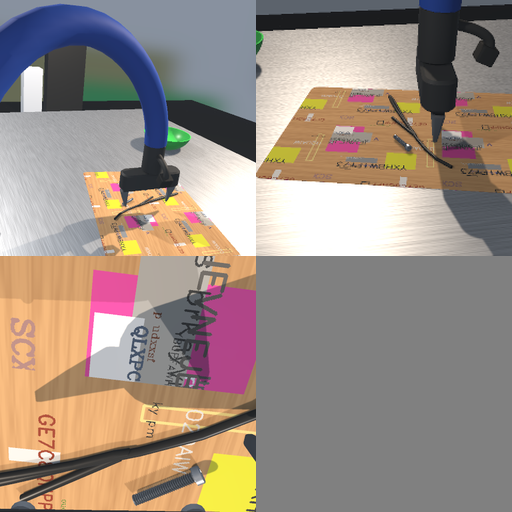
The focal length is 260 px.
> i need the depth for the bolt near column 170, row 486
13.7 cm.
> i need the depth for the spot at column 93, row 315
10.7 cm.
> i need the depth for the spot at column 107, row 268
10.0 cm.
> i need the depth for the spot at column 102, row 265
10.0 cm.
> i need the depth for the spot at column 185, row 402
12.5 cm.
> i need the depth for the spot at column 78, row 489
14.4 cm.
